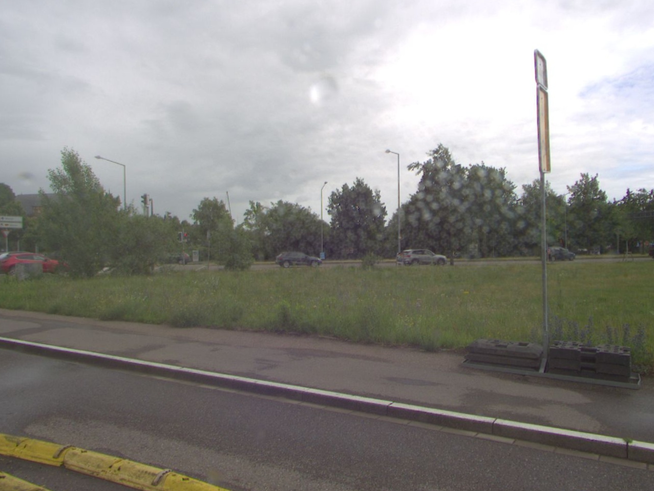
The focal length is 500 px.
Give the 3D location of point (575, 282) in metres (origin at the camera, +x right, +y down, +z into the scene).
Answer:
(10.83, 1.56, 21.71)

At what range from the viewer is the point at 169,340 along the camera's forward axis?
328 inches

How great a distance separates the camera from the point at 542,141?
5423 mm

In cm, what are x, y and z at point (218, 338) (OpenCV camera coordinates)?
(-179, 147, 836)

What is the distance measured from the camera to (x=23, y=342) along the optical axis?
8.47 metres

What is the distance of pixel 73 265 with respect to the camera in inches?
934

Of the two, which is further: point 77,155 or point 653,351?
point 77,155

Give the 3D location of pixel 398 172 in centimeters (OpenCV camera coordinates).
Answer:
(619, -602, 4332)

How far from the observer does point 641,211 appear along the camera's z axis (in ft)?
256

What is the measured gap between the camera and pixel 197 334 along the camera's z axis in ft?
28.7

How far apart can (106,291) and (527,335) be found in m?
12.3

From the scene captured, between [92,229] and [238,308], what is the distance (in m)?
16.9

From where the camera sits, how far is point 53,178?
24.2 m

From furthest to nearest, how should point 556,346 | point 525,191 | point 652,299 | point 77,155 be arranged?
1. point 525,191
2. point 77,155
3. point 652,299
4. point 556,346

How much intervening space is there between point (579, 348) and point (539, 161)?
6.76 ft

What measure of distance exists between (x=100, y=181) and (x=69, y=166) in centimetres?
147

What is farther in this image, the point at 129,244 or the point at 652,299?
the point at 129,244

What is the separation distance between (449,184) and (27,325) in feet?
125

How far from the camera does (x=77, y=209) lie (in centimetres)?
2380

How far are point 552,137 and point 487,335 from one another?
304cm

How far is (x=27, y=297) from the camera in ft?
46.0

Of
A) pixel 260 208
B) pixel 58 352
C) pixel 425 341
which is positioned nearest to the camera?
pixel 425 341

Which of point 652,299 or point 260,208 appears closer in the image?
point 652,299
